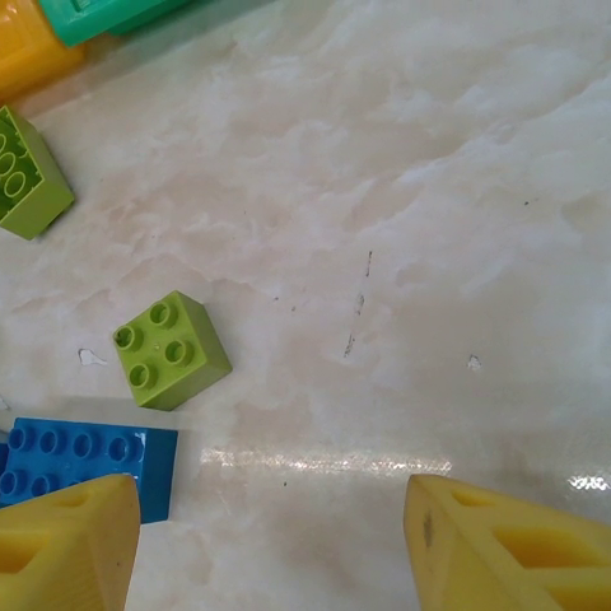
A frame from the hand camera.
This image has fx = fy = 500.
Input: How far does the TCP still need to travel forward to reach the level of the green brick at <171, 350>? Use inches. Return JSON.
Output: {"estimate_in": 3.3}
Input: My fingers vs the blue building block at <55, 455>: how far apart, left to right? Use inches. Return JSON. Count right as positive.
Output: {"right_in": -3.1}
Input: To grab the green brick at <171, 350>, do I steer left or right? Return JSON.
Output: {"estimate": "left"}
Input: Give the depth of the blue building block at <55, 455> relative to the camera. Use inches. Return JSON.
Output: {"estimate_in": 7.1}
